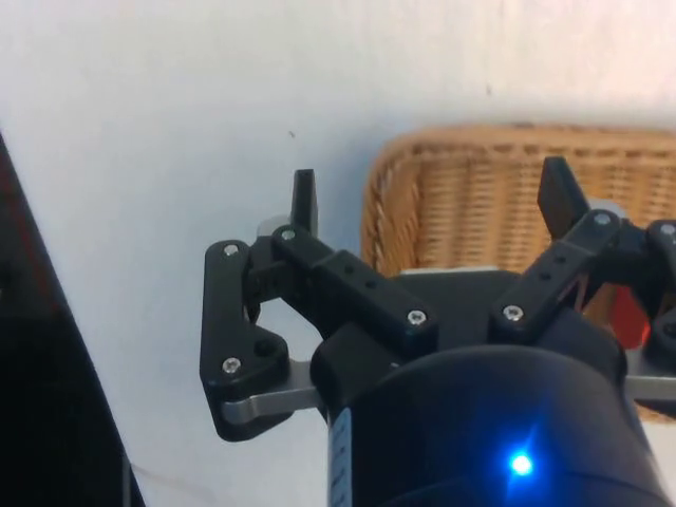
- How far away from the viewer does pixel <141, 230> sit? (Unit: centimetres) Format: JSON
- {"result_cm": 42.5}
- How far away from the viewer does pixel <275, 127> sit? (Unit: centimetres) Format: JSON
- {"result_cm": 37.5}
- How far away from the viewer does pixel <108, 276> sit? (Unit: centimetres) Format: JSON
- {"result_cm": 44.8}
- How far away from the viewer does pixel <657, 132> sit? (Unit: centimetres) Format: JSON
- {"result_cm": 35.3}
